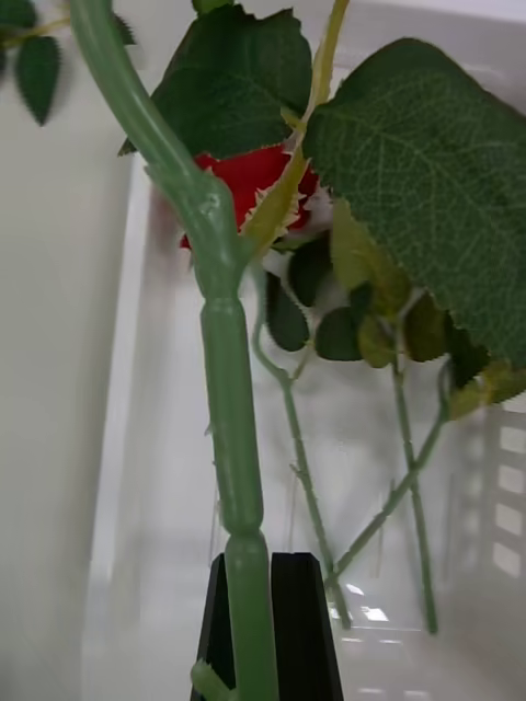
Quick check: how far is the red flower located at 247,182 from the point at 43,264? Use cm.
15.4 centimeters
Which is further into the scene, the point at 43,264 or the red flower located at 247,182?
The point at 43,264 lies farther out.
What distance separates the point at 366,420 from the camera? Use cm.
Looks like 29.1 centimeters.
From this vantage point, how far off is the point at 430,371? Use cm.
Estimated at 29.5 centimeters.
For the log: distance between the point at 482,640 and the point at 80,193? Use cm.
I get 38.0 centimeters.
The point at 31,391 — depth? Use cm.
Approximately 28.5 centimeters.
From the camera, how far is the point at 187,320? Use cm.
The point at 187,320 sits about 28.7 centimeters away.
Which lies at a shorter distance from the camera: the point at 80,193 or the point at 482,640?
The point at 482,640, by the look of it.
